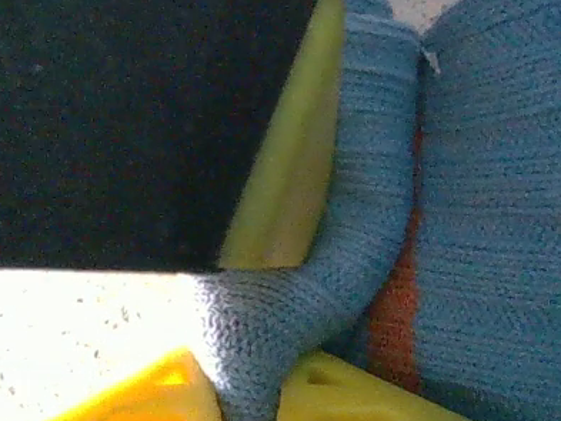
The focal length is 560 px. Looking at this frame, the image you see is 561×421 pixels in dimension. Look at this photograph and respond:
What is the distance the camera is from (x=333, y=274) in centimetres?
8.5

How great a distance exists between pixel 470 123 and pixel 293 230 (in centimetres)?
3.7

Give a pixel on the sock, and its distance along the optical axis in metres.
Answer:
[530, 183], 0.082 metres

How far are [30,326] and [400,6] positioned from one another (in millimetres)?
134

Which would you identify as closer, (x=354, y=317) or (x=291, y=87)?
(x=291, y=87)

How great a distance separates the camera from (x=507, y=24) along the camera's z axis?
86mm

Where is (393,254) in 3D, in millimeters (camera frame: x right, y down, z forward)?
(18, 7, 91)

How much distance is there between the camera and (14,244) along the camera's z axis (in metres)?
0.04

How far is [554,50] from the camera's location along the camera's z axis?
0.267 ft

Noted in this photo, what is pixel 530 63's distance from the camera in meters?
0.08

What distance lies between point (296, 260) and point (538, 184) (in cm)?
3.6

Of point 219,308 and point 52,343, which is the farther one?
point 52,343

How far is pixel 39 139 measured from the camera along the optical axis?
0.04m

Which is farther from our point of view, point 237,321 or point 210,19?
point 237,321

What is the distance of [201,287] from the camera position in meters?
0.08

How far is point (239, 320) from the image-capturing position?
0.08 meters

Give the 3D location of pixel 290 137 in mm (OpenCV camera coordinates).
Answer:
(1, -8, 62)
